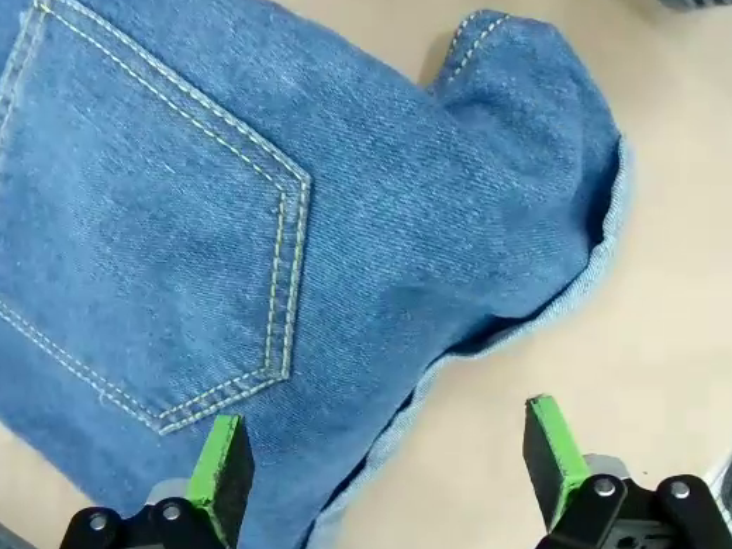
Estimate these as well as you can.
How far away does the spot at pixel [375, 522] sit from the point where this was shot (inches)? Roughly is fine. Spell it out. Ten inches.
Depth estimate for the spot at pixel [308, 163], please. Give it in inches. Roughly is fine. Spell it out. Five inches.
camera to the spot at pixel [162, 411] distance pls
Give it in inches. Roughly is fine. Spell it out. Seven inches.
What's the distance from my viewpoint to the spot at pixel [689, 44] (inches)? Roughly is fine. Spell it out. Seven inches.
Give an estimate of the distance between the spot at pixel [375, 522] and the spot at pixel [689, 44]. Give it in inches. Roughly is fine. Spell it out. Eleven inches.
